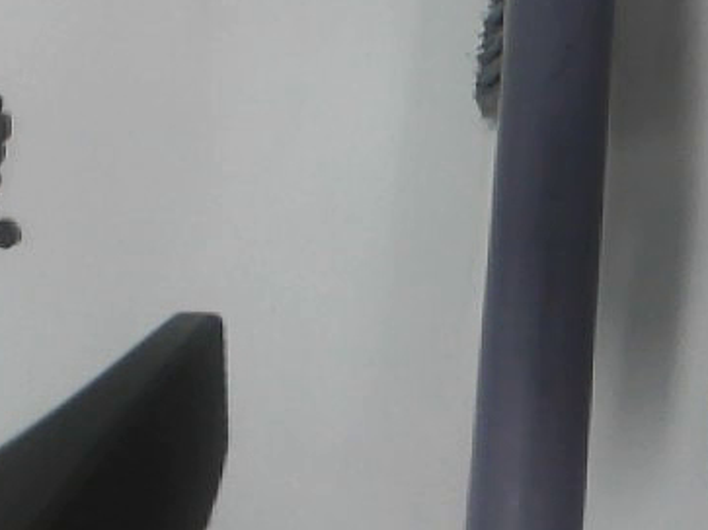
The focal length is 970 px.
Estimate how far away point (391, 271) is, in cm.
36.0
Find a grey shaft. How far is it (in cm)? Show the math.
Pixel: (535, 386)
Endpoints: (499, 158), (604, 165)
Size in the image = sqrt((604 - 499)^2 + (165 - 158)^2) = 105 px
Real size ≈ 2.4 cm
Distance = focal length * real size / size in the image = 970 * 2.4 / 105 = 22.2 cm
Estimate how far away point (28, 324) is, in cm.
36.7
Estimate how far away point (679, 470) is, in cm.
35.4
